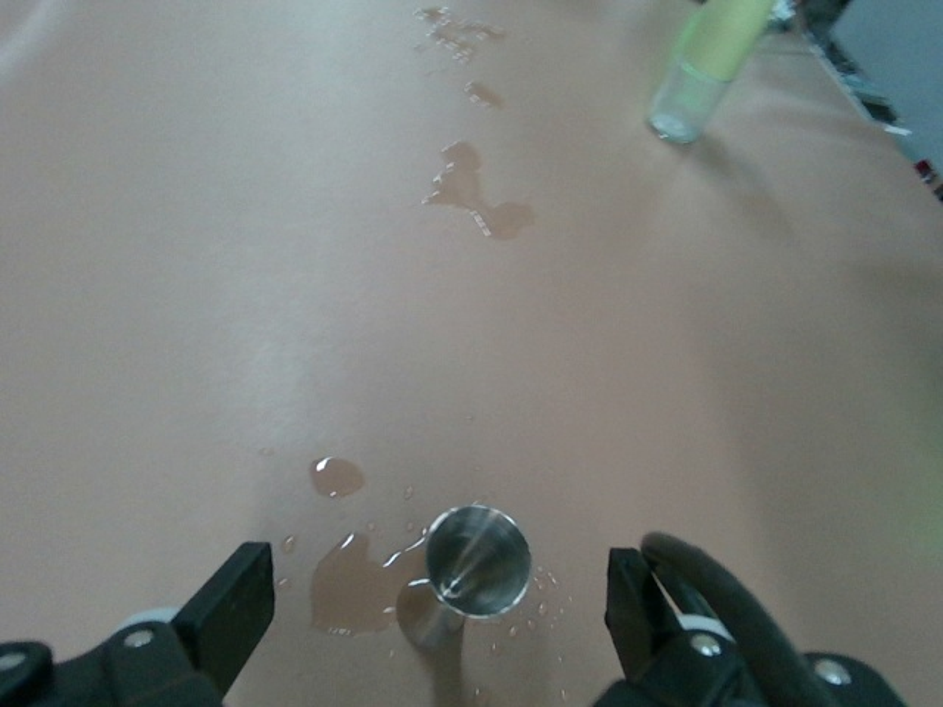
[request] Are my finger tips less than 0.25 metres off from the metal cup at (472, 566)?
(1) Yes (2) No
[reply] 1
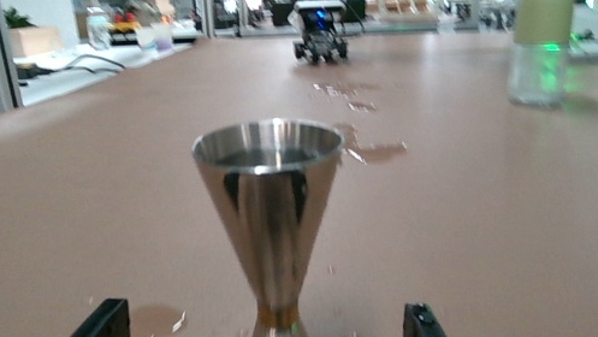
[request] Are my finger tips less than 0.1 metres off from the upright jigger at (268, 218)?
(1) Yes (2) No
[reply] 1
